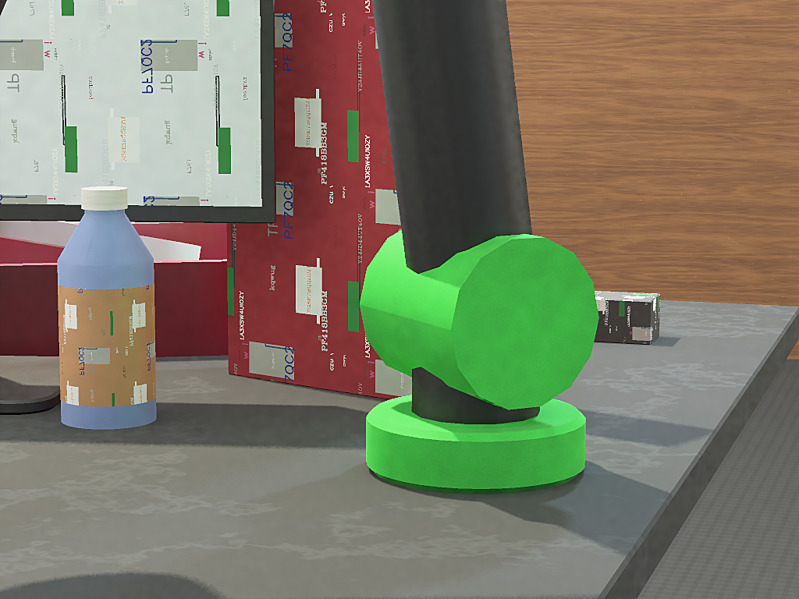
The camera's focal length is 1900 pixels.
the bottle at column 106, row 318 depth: 1.22 metres
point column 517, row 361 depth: 1.07 metres
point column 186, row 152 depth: 1.32 metres
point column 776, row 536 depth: 3.43 metres
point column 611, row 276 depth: 5.25 metres
